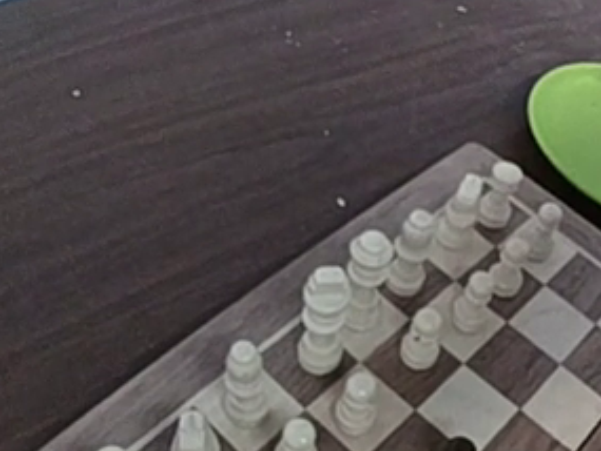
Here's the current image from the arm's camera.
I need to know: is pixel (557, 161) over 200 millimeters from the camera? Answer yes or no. yes
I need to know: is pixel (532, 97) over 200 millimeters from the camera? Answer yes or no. yes
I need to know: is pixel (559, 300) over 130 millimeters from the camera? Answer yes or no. yes
